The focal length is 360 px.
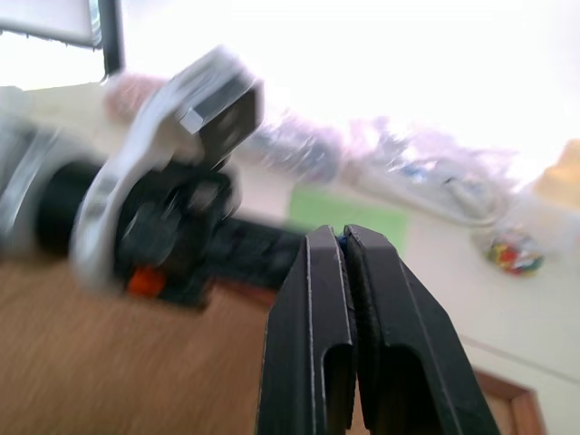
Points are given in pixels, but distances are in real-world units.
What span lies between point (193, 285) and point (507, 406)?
221mm

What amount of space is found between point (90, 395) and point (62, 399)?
13 mm

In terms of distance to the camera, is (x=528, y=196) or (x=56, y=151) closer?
(x=56, y=151)

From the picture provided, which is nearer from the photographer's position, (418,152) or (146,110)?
(146,110)

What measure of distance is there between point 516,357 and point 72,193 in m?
0.317

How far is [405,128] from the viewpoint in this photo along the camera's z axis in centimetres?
44.7

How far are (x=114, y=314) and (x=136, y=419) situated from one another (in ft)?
0.256

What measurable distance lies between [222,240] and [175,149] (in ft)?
0.143

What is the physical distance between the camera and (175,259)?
12.6 cm

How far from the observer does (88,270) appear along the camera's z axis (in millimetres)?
123

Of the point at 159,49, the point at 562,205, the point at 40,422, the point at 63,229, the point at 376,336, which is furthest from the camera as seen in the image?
the point at 159,49

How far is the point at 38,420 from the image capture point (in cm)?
17.4

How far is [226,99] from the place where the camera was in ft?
0.483

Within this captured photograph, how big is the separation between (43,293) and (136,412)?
0.117 metres

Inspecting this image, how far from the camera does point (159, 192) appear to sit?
13.0 centimetres

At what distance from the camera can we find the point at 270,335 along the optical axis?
6.3 centimetres

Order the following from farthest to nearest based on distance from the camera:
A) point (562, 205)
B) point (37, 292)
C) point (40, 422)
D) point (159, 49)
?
point (159, 49), point (562, 205), point (37, 292), point (40, 422)

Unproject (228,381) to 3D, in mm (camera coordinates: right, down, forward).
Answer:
(-33, 98, 209)

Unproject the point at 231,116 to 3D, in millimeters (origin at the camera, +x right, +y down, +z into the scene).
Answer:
(-23, -42, 151)

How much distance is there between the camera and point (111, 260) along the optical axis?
4.94 inches

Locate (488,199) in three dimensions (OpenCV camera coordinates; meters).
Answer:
(0.245, -0.021, 0.427)

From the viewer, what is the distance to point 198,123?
14.3cm
